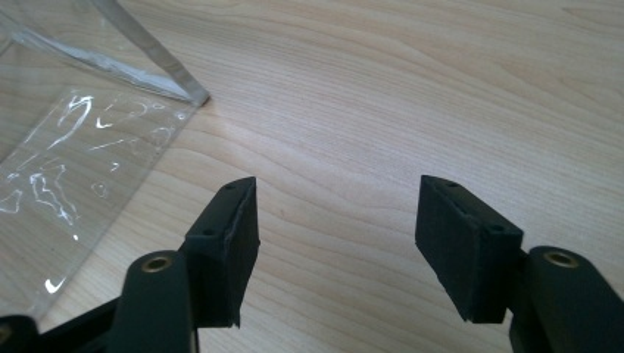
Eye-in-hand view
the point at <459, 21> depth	20.6 cm.
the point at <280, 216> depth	17.1 cm.
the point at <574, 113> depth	17.0 cm.
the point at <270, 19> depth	23.2 cm.
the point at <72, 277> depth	17.4 cm.
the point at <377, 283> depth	15.1 cm.
